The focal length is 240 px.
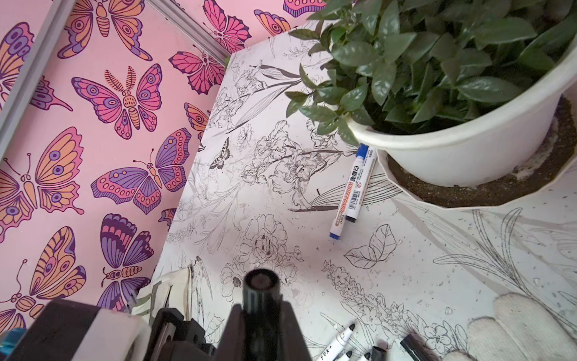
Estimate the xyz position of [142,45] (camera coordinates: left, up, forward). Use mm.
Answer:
(389, 334, 598)

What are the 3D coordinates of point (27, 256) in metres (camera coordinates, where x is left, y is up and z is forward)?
(0.596, -0.163, 0.484)

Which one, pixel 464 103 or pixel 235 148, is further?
pixel 235 148

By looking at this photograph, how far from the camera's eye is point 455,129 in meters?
0.159

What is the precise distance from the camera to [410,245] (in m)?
0.287

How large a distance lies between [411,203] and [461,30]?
0.186 meters

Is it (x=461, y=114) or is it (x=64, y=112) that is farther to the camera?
(x=64, y=112)

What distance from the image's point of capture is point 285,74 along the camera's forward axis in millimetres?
521

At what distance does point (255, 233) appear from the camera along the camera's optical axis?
0.437 metres

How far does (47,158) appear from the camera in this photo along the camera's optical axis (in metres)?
0.488

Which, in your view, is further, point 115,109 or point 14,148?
point 115,109

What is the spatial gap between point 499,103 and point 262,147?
383mm

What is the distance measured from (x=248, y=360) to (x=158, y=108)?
71.1 centimetres

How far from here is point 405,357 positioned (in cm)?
25.9

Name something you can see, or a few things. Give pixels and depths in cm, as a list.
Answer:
- black pen cap (261,305): 7.8 cm

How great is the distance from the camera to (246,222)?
0.460 meters

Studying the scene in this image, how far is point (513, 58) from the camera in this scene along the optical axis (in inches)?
6.44

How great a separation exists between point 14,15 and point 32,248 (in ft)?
1.529
